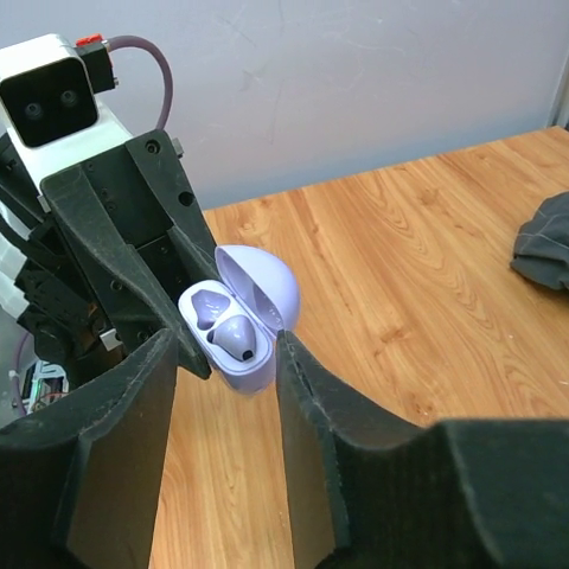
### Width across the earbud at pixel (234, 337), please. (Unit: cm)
1.4 cm

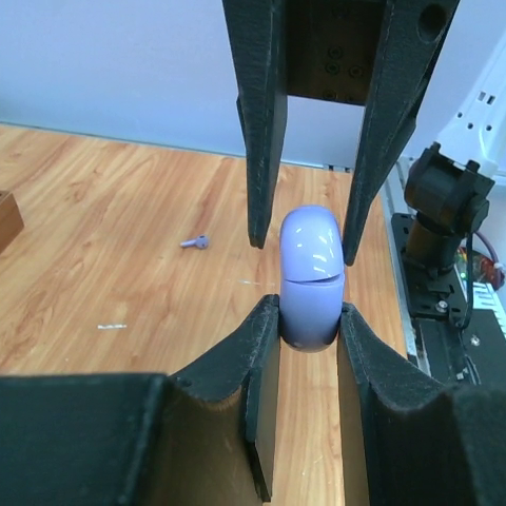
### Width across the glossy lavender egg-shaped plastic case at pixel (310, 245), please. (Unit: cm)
2.0 cm

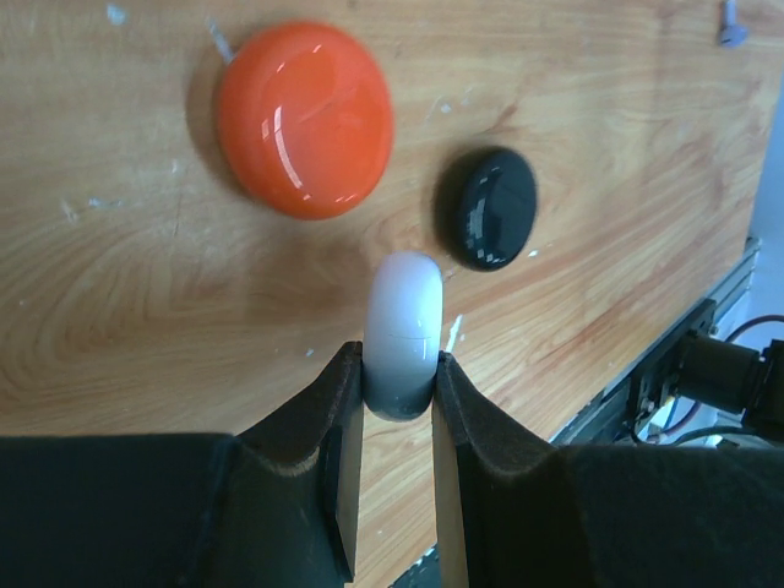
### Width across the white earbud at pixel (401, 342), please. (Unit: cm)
1.9 cm

